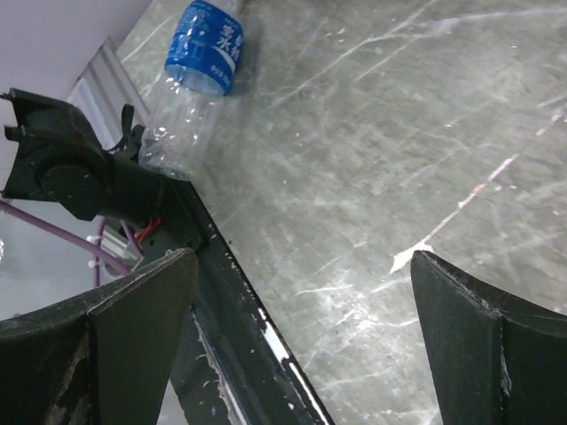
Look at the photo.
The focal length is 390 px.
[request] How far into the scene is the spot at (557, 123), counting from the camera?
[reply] about 22.8 cm
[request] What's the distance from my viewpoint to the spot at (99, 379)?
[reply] about 9.0 cm
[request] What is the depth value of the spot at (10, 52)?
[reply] about 53.7 cm
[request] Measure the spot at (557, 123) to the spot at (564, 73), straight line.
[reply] about 3.4 cm
